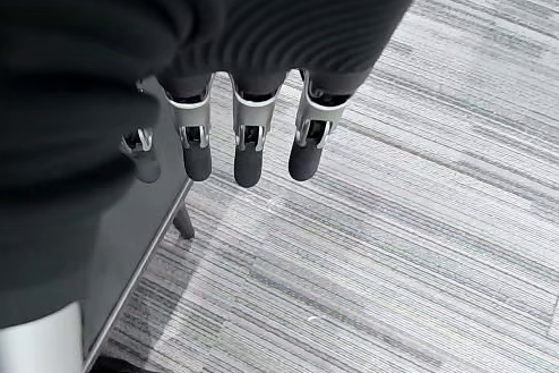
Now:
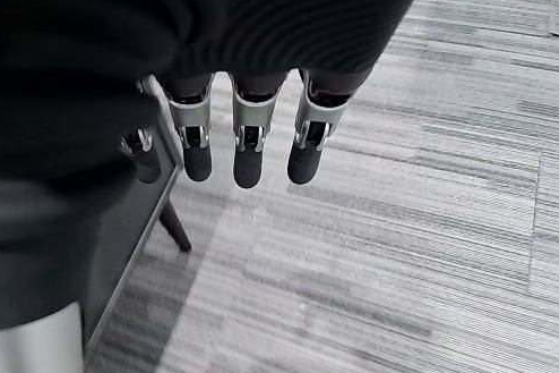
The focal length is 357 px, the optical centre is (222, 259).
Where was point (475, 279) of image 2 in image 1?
[498, 313]
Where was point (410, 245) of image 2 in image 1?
[436, 265]
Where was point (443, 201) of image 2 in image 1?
[480, 219]
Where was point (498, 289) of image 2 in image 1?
[518, 327]
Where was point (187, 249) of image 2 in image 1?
[189, 237]
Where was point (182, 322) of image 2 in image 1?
[177, 319]
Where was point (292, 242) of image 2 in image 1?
[309, 243]
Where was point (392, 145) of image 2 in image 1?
[436, 143]
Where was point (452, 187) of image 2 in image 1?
[492, 204]
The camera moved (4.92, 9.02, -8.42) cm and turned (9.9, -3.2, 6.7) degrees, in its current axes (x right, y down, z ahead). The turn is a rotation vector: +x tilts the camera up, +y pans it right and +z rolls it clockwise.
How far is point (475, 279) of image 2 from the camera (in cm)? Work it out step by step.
Same point in image 1: (498, 313)
Lens distortion: small
With the camera's turn undone = (498, 313) rotated by (-9.9, 3.2, -6.7) degrees = (551, 345)
Shift in x = 551 - 475 = 76 px
Pixels from centre = 551 - 222 = 329 px
Depth = (focal length · move right - pixels from centre · move ahead) / shift = (357 · 4.92 - 329 · (-8.42)) / 76 = (1756.44 - (-2770.18)) / 76 = 4526.62 / 76 = 59.6 cm
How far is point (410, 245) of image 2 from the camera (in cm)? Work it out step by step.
Same point in image 1: (436, 265)
Lens distortion: small
With the camera's turn undone = (436, 265) rotated by (-9.9, 3.2, -6.7) degrees = (470, 301)
Shift in x = 470 - 410 = 60 px
Pixels from centre = 470 - 222 = 248 px
Depth = (focal length · move right - pixels from centre · move ahead) / shift = (357 · 4.92 - 248 · (-8.42)) / 60 = (1756.44 - (-2088.16)) / 60 = 3844.6 / 60 = 64.1 cm
